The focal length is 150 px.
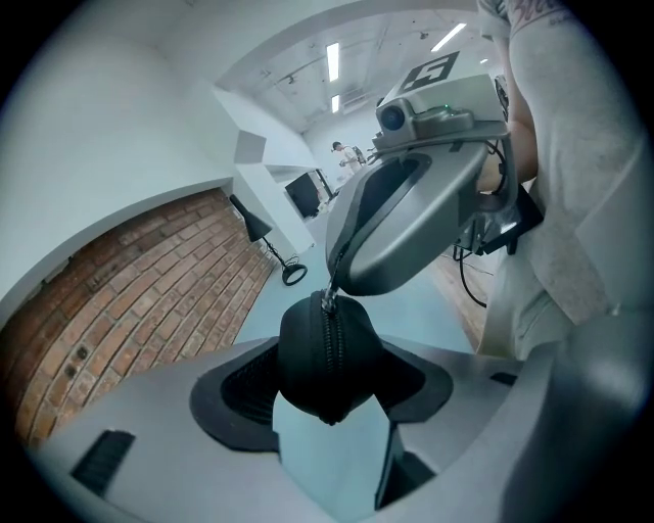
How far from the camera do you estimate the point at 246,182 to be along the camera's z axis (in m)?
0.926

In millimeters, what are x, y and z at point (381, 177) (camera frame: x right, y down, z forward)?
(41, -60, 98)

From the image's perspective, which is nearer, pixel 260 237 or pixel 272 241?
pixel 260 237

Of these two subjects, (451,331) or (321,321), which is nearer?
(321,321)

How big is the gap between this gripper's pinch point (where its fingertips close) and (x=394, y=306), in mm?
334

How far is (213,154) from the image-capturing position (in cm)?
77.9

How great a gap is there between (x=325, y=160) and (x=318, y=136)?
2.491 ft

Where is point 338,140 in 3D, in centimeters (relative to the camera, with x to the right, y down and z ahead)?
(42.1, -344.8, 373.4)

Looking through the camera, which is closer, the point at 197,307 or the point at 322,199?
the point at 197,307

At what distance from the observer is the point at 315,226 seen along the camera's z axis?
5.618 ft

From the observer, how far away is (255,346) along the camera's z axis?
0.087m

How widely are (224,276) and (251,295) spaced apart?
0.199 meters

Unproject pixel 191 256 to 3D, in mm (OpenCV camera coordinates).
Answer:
(-619, -20, 594)

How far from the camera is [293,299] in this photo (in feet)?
2.219

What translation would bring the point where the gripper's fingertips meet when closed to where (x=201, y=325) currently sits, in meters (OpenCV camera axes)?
(-0.522, 0.218, 0.414)

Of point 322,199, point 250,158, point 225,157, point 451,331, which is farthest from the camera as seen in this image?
point 322,199

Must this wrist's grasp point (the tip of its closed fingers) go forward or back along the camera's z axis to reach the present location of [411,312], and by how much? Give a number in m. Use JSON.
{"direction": "forward", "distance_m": 0.233}

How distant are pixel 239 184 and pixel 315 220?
938 millimetres

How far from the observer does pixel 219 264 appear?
728mm

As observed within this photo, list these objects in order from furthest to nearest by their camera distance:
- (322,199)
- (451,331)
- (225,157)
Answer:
(322,199) → (225,157) → (451,331)

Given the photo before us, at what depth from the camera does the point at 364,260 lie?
0.056 metres

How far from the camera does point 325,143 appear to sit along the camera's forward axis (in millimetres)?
3809

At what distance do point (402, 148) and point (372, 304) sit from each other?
0.408 metres

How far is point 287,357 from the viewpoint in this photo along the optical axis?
0.084 metres

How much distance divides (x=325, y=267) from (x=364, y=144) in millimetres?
4567

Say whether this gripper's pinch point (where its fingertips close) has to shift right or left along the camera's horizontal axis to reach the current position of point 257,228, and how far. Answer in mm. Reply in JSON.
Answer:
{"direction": "left", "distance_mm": 322}

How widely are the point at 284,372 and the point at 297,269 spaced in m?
0.824
